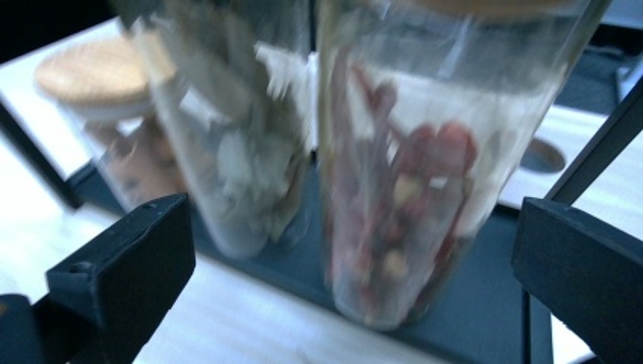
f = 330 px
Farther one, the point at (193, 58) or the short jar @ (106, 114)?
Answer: The short jar @ (106, 114).
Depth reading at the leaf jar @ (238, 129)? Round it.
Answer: About 13 centimetres.
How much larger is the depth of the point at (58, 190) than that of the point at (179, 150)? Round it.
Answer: About 7 centimetres.
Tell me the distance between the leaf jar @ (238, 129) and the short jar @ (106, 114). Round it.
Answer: About 7 centimetres.
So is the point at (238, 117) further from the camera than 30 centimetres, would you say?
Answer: No.
